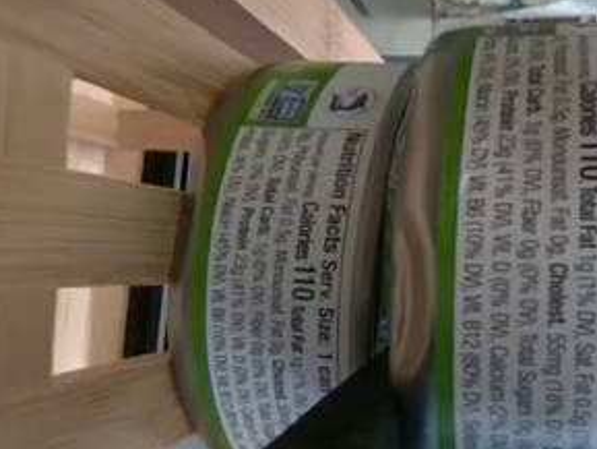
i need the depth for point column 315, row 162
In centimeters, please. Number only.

10.6

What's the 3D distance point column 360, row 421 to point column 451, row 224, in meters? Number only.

0.025

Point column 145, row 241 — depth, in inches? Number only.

4.3

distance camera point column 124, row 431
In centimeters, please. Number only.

10.6

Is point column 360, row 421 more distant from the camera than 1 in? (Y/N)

Y

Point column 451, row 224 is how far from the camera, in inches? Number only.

3.1

